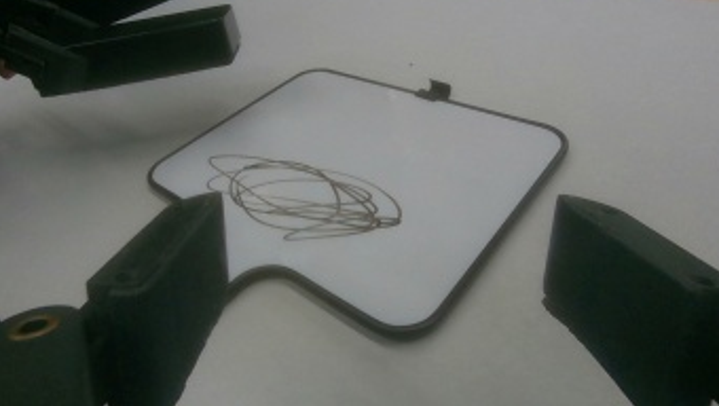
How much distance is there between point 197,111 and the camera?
33.7 cm

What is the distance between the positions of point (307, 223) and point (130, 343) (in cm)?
16.8

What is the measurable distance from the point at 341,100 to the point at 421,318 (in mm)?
183

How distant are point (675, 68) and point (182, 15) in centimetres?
32.1

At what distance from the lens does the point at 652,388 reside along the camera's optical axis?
77 mm

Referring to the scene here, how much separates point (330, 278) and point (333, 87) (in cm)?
17.7

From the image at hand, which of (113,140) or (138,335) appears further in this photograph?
(113,140)

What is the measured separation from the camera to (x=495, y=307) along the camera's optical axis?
18.9cm

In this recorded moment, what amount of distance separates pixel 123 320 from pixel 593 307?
0.083 metres

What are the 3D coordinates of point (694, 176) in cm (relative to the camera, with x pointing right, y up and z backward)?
(16.7, 1.3, -23.2)

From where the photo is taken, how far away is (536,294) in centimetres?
19.2

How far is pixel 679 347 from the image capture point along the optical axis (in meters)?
0.072

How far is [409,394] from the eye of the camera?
167 millimetres

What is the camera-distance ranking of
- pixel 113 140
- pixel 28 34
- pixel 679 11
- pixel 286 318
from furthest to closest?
pixel 679 11, pixel 113 140, pixel 28 34, pixel 286 318

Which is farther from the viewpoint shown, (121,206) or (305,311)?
(121,206)

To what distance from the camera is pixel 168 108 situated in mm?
346

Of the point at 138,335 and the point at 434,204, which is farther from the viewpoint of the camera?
the point at 434,204

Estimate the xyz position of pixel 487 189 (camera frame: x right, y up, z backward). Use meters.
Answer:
(0.064, 0.007, -0.234)

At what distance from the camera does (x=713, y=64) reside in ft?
1.006

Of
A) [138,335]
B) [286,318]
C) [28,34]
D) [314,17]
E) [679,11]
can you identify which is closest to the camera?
[138,335]

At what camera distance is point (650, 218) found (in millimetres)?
216

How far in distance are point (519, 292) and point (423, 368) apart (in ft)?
0.172

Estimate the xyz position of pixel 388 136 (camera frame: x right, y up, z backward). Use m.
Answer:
(0.017, 0.040, -0.278)
